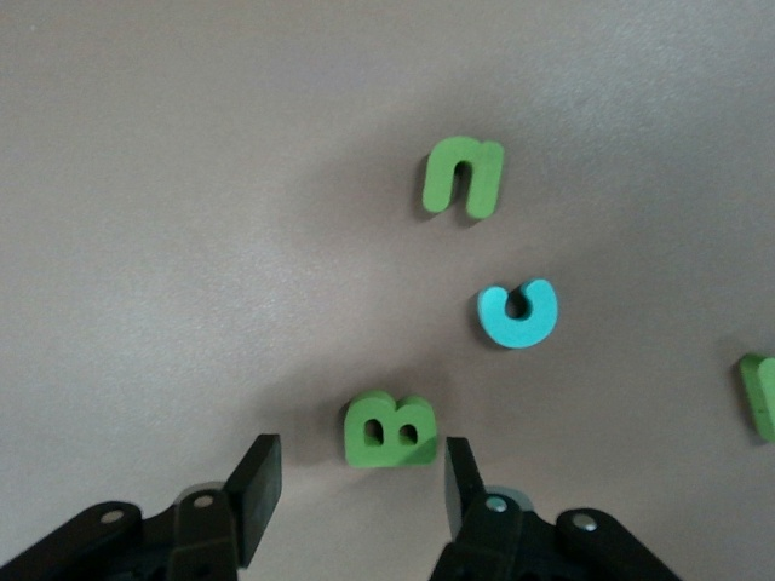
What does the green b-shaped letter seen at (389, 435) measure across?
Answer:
0.031 metres
